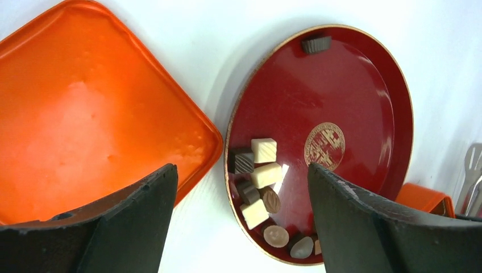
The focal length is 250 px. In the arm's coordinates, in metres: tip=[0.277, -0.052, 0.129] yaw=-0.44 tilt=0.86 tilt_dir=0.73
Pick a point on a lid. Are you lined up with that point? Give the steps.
Lid: at (103, 120)
Going straight down, the gripper lands at: (196, 144)
Offset right in the picture ≈ -0.084 m
Offset up in the picture ≈ 0.027 m
Picture right, in the arm's axes = (cos(yaw), sin(yaw)) = (cos(-0.44), sin(-0.44)) = (0.905, -0.426)
Picture up, in the arm's axes = (-sin(yaw), cos(yaw)) = (0.426, 0.905)
Move = offset right · picture right + offset up · picture up = -0.084 · (0.905, -0.426) + 0.027 · (0.426, 0.905) = (-0.065, 0.060) m
Target = tip + move = (0.277, -0.052) + (-0.065, 0.060) = (0.212, 0.008) m
Length of the move = √((-0.065)² + 0.060²) = 0.088 m
Lined up (within 0.02 m)? 0.088 ≥ 0.02, so no
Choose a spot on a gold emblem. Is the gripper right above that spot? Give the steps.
Gold emblem: at (325, 140)
Going straight down, the gripper lands at: (196, 144)
Offset right in the picture ≈ 0.171 m
Offset up in the picture ≈ -0.007 m
Picture right, in the arm's axes = (cos(yaw), sin(yaw)) = (cos(-0.44), sin(-0.44)) = (0.905, -0.426)
Picture up, in the arm's axes = (-sin(yaw), cos(yaw)) = (0.426, 0.905)
Move = offset right · picture right + offset up · picture up = 0.171 · (0.905, -0.426) + (-0.007) · (0.426, 0.905) = (0.152, -0.079) m
Target = tip + move = (0.277, -0.052) + (0.152, -0.079) = (0.429, -0.131) m
Length of the move = √(0.152² + (-0.079)²) = 0.171 m
Lined up (within 0.02 m)? 0.171 ≥ 0.02, so no
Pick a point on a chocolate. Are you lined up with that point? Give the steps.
Chocolate: at (270, 198)
Going straight down, the gripper lands at: (196, 144)
Offset right in the picture ≈ 0.081 m
Offset up in the picture ≈ -0.068 m
Picture right, in the arm's axes = (cos(yaw), sin(yaw)) = (cos(-0.44), sin(-0.44)) = (0.905, -0.426)
Picture up, in the arm's axes = (-sin(yaw), cos(yaw)) = (0.426, 0.905)
Move = offset right · picture right + offset up · picture up = 0.081 · (0.905, -0.426) + (-0.068) · (0.426, 0.905) = (0.044, -0.096) m
Target = tip + move = (0.277, -0.052) + (0.044, -0.096) = (0.321, -0.148) m
Length of the move = √(0.044² + (-0.096)²) = 0.106 m
Lined up (within 0.02 m)? 0.106 ≥ 0.02, so no
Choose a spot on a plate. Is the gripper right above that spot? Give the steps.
Plate: at (323, 100)
Going straight down, the gripper lands at: (196, 144)
Offset right in the picture ≈ 0.165 m
Offset up in the picture ≈ 0.044 m
Picture right, in the arm's axes = (cos(yaw), sin(yaw)) = (cos(-0.44), sin(-0.44)) = (0.905, -0.426)
Picture up, in the arm's axes = (-sin(yaw), cos(yaw)) = (0.426, 0.905)
Move = offset right · picture right + offset up · picture up = 0.165 · (0.905, -0.426) + 0.044 · (0.426, 0.905) = (0.168, -0.030) m
Target = tip + move = (0.277, -0.052) + (0.168, -0.030) = (0.445, -0.082) m
Length of the move = √(0.168² + (-0.030)²) = 0.171 m
Lined up (within 0.02 m)? 0.171 ≥ 0.02, so no
